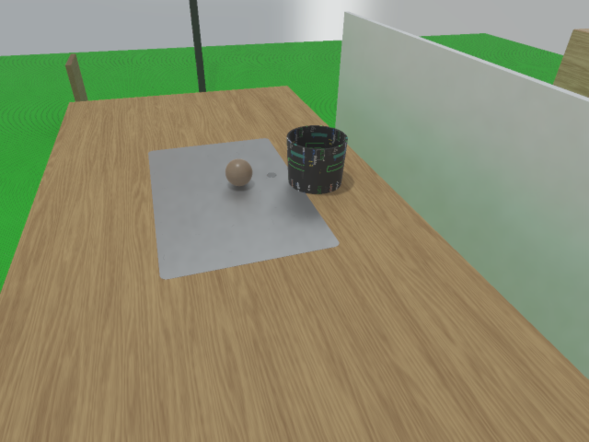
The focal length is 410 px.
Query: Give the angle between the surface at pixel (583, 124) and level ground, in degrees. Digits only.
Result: 90
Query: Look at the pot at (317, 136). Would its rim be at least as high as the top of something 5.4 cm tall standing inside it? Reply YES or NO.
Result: YES
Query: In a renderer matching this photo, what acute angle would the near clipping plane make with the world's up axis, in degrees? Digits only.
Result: 34
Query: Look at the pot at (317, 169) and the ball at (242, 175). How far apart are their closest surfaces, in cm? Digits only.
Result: 8.7
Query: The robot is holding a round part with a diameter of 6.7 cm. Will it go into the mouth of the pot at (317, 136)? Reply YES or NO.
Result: YES
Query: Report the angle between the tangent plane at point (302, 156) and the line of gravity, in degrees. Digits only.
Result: 2
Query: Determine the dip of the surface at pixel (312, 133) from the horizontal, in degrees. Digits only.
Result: 88
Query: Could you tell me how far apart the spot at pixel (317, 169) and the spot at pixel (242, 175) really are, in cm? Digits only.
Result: 18.0
